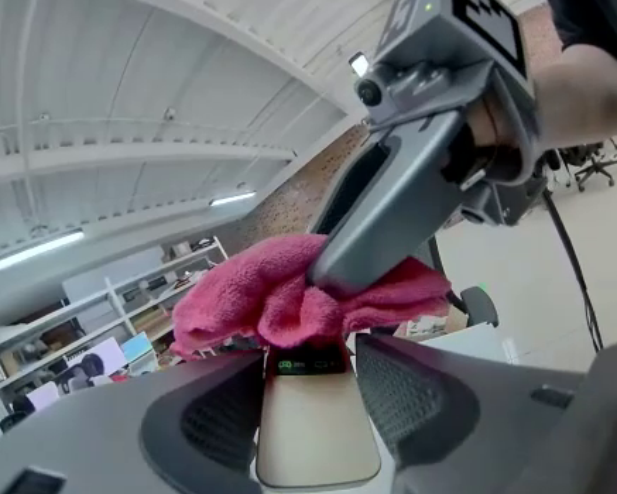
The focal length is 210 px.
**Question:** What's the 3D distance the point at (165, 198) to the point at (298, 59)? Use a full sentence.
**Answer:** The Euclidean distance from the point at (165, 198) to the point at (298, 59) measures 9.4 ft.

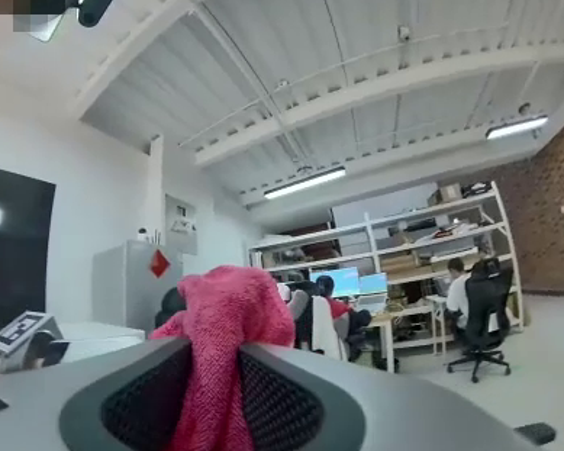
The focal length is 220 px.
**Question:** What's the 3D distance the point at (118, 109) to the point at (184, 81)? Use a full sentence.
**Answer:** The Euclidean distance from the point at (118, 109) to the point at (184, 81) measures 2.5 ft.

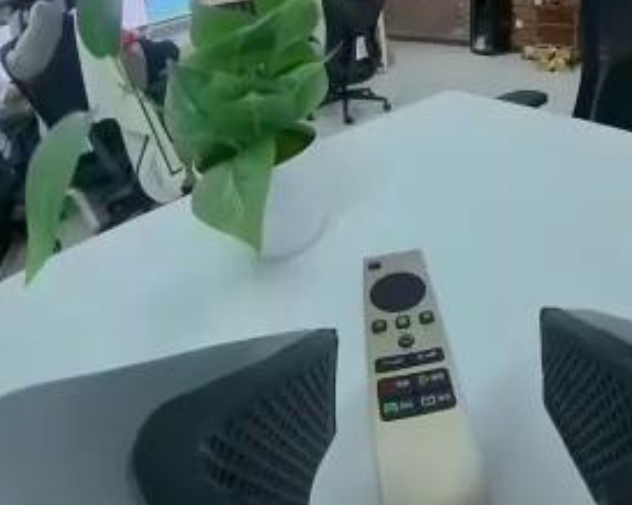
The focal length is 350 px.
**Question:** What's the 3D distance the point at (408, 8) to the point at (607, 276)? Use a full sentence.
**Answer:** The Euclidean distance from the point at (408, 8) to the point at (607, 276) measures 18.1 ft.

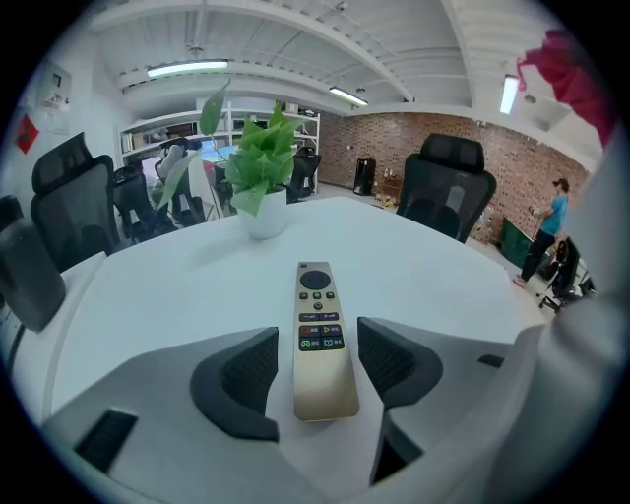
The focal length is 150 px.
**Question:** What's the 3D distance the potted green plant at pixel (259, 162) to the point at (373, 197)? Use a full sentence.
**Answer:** The Euclidean distance from the potted green plant at pixel (259, 162) to the point at (373, 197) measures 14.6 ft.

